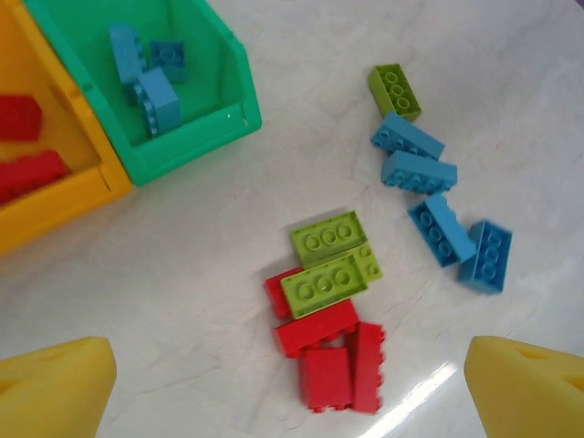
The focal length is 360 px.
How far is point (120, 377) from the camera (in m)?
0.258
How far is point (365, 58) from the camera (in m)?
0.405
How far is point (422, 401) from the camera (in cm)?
29.4
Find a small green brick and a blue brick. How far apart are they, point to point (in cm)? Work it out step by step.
Small green brick: pixel (390, 87), depth: about 37.6 cm
Blue brick: pixel (449, 242), depth: about 31.4 cm
Gap in the image plane: about 16.3 cm
Depth gap = 37.6 - 31.4 = 6.2 cm
Distance = sqrt(gap in the image plane^2 + depth gap^2) = sqrt(16.3^2 + 6.2^2) = 17.4 cm
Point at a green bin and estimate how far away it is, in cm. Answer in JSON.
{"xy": [161, 18], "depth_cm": 35.0}
